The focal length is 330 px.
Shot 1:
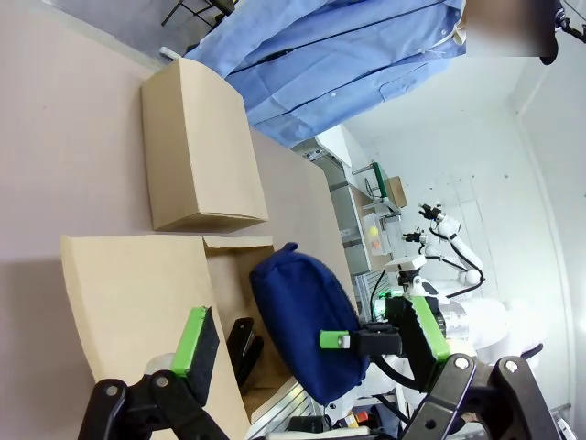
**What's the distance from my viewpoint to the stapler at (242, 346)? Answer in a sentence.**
Measured from the camera, the stapler at (242, 346) is 496 millimetres away.

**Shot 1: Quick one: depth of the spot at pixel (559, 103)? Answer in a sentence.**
The estimated depth of the spot at pixel (559, 103) from the camera is 2206 millimetres.

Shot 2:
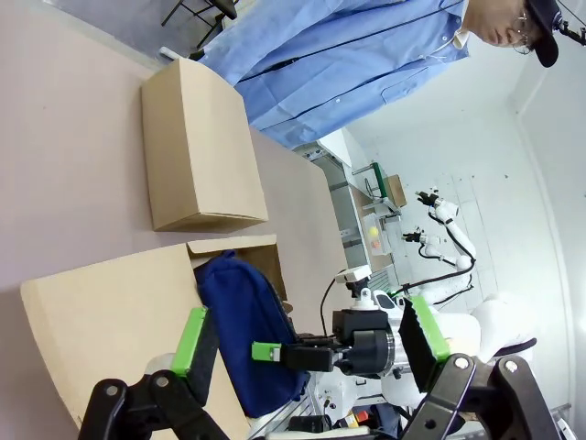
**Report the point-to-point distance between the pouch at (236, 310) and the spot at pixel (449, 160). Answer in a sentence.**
Measured in 3D, the distance from the pouch at (236, 310) to the spot at pixel (449, 160) is 3433 millimetres.

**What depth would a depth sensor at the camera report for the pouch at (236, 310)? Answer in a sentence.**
From the lens, the pouch at (236, 310) is about 410 millimetres away.

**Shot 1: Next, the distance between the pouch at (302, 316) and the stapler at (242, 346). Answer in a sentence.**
The straight-line distance between the pouch at (302, 316) and the stapler at (242, 346) is 143 millimetres.

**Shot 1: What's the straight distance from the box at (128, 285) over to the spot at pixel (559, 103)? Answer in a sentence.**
Measured in 3D, the distance from the box at (128, 285) to the spot at pixel (559, 103) is 3451 millimetres.

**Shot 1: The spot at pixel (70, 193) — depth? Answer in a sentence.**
The range from the camera to the spot at pixel (70, 193) is 321 millimetres.

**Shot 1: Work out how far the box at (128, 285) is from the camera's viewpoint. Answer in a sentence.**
Along the camera's viewing axis, the box at (128, 285) is 258 millimetres out.

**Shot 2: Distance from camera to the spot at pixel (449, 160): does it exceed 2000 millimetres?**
yes

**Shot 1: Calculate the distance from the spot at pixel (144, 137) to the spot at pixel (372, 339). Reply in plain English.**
Straight-line distance, the spot at pixel (144, 137) to the spot at pixel (372, 339): 420 millimetres.

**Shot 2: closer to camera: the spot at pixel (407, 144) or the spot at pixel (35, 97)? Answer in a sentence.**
From the camera's viewpoint, the closer of the spot at pixel (407, 144) and the spot at pixel (35, 97) is the spot at pixel (35, 97).

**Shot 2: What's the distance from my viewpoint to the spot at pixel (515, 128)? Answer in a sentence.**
In camera coordinates, the spot at pixel (515, 128) has a depth of 2964 millimetres.

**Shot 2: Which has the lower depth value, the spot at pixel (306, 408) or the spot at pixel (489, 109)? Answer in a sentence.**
The nearer to the camera, of the spot at pixel (306, 408) and the spot at pixel (489, 109), is the spot at pixel (306, 408).

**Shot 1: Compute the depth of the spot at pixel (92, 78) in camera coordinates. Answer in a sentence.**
The camera depth at the spot at pixel (92, 78) is 374 millimetres.

